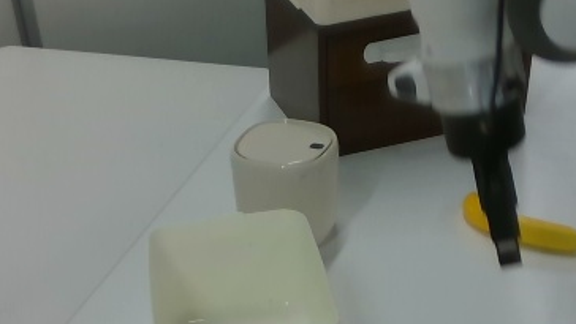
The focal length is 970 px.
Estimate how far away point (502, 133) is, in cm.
89.9
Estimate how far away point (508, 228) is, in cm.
91.6
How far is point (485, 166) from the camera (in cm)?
91.6
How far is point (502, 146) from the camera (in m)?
0.90
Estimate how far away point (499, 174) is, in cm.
91.7
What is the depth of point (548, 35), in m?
0.75
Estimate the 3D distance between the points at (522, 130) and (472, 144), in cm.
5.3
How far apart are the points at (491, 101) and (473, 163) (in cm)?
10.2
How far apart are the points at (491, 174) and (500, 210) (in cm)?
3.9
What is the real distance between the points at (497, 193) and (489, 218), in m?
0.03
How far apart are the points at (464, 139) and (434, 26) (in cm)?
11.6
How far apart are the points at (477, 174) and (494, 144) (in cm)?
4.7
